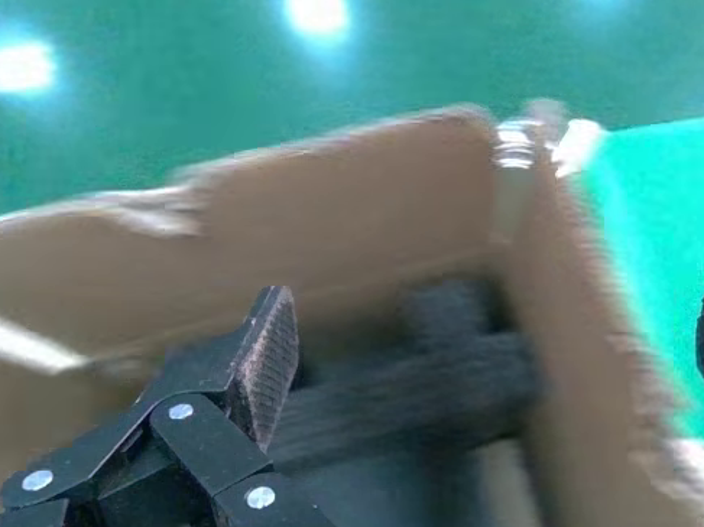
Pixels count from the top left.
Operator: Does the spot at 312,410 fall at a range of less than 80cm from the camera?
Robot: yes
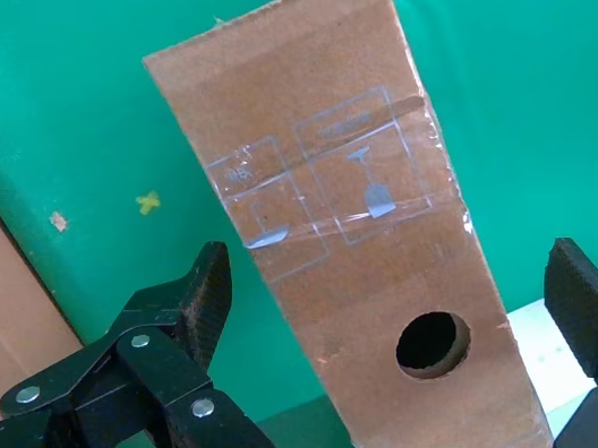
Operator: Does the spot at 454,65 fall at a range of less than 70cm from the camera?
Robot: yes
